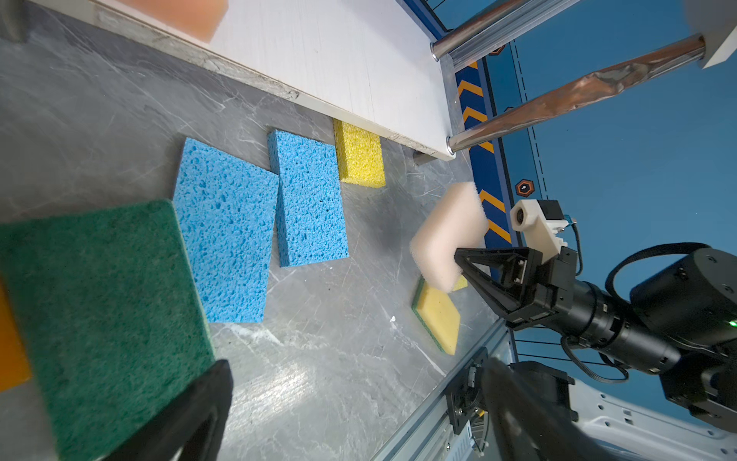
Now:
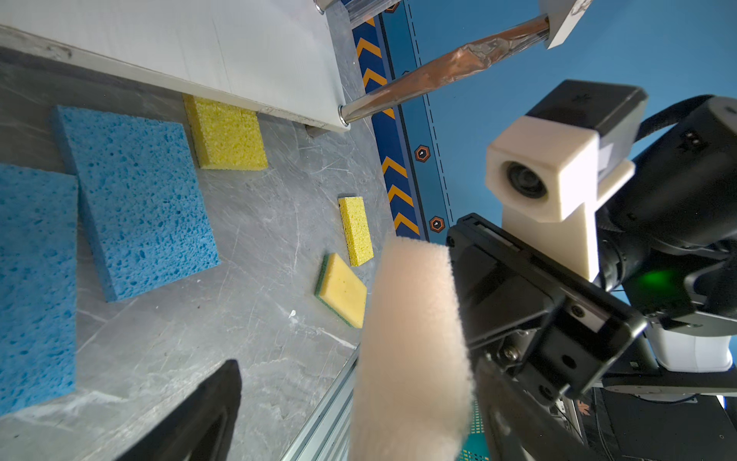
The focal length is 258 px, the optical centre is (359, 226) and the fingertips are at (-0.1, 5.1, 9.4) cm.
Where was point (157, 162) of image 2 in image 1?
[319, 172]
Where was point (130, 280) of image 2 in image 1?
[297, 253]
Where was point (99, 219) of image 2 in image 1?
[287, 206]
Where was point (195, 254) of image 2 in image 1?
[334, 244]
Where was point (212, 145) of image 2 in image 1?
[350, 163]
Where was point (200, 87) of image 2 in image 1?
[357, 117]
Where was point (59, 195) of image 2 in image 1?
[270, 187]
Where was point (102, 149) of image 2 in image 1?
[292, 159]
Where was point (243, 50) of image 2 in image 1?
[383, 91]
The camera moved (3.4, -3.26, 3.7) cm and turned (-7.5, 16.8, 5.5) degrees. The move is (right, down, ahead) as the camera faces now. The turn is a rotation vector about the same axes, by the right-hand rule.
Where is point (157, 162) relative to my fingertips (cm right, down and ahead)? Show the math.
In image 1: (319, 172)
Lens distortion: small
Without the rotation = (319, 172) rotated by (7.5, -16.8, -5.5) degrees = (224, 137)
Disparity in x = 224 - 157 = 67 px
Pixels from centre = 224 - 359 = -135 px
Depth = (focal length · move right - pixels from centre · move ahead) / disparity = (258 · 3.4 - (-135) · 3.7) / 67 = (877.2 - (-499.5)) / 67 = 1376.7 / 67 = 20.5 cm
Right of the camera ≈ -16.0 cm
Down from the camera ≈ -4.8 cm
Offset = (right, down, depth) - fingertips = (-16.0, -4.8, 20.5) - (-0.1, 5.1, 9.4) = (-15.9, -9.9, 11.1) cm
Between the fingers? no
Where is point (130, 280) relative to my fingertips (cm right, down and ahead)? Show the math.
In image 1: (297, 253)
Lens distortion: small
Without the rotation = (297, 253) rotated by (7.5, -16.8, -5.5) degrees = (211, 231)
Disparity in x = 211 - 130 = 81 px
Pixels from centre = 211 - 359 = -148 px
Depth = (focal length · move right - pixels from centre · move ahead) / disparity = (258 · 3.4 - (-148) · 3.7) / 81 = (877.2 - (-547.6)) / 81 = 1424.8 / 81 = 17.6 cm
Right of the camera ≈ -15.6 cm
Down from the camera ≈ 3.4 cm
Offset = (right, down, depth) - fingertips = (-15.6, 3.4, 17.6) - (-0.1, 5.1, 9.4) = (-15.5, -1.7, 8.2) cm
Between the fingers? no
